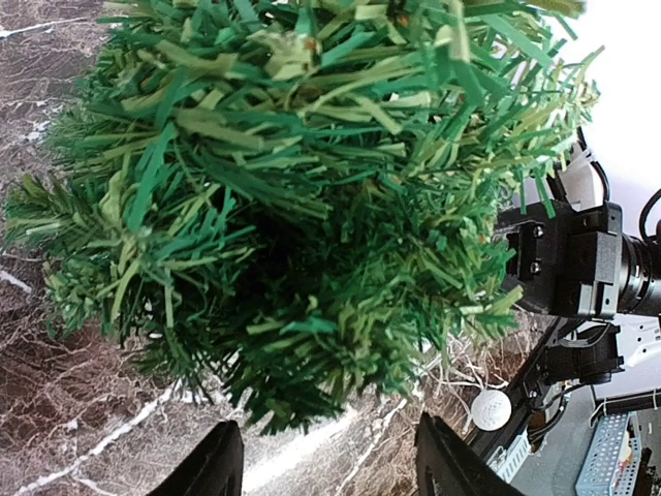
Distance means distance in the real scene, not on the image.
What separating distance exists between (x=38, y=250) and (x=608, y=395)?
1.016m

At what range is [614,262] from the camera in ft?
0.467

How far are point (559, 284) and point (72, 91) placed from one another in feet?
1.372

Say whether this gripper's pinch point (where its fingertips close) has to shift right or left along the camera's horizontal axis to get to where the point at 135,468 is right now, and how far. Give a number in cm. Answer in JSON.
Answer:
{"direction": "left", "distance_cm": 13.7}

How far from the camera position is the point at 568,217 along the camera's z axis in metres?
0.170

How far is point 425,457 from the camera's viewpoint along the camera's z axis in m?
0.084

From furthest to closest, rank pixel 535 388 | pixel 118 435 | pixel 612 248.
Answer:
pixel 535 388 → pixel 118 435 → pixel 612 248

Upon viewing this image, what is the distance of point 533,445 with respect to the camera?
16.84 inches

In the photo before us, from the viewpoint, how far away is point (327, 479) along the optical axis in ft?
0.878

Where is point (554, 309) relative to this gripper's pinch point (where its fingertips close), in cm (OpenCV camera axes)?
(12.6, -2.1, 7.2)

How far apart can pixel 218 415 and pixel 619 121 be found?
76.0 centimetres

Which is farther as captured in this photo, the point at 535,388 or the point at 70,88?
the point at 535,388

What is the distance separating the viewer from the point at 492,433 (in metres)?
0.390

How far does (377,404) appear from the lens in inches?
12.60

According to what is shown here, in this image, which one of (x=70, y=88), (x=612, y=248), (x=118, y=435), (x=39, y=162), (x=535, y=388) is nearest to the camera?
(x=612, y=248)

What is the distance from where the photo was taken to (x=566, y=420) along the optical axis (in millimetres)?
503

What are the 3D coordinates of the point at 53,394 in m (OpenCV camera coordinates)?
(-0.190, 0.102, 0.186)

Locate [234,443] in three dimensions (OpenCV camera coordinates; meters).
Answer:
(-0.024, 0.055, 0.087)

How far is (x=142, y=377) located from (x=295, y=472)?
0.485 feet

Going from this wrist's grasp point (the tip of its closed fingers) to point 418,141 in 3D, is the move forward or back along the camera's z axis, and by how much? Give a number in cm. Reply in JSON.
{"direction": "back", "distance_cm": 2.1}

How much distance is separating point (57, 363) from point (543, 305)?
31.6 centimetres

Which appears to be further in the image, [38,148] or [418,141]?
[38,148]

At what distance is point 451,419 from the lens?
362 millimetres

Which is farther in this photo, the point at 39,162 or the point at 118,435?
the point at 39,162

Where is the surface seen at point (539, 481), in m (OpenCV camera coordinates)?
(0.354, 0.376, 0.413)

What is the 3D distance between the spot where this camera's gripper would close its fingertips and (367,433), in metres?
0.247

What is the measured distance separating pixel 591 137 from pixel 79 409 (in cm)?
82.9
